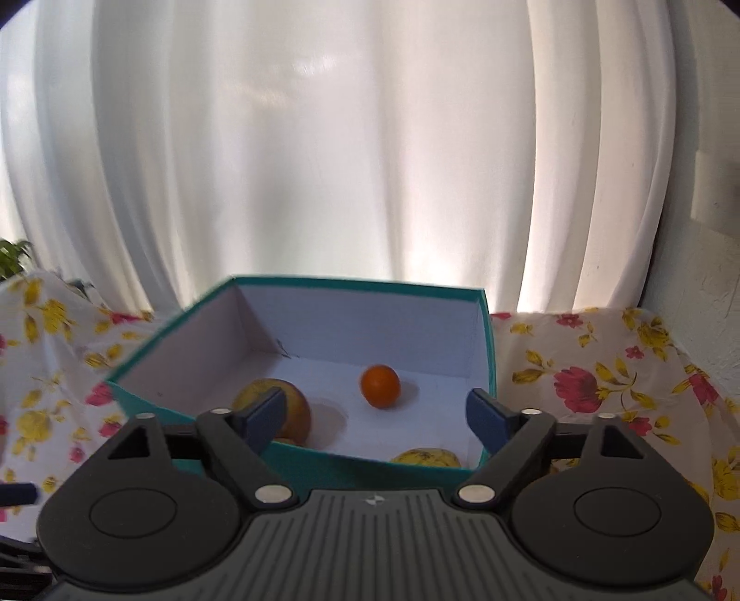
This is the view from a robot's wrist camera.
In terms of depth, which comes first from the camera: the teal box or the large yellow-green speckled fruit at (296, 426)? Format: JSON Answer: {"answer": "large yellow-green speckled fruit"}
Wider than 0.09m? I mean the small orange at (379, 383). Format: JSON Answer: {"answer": false}
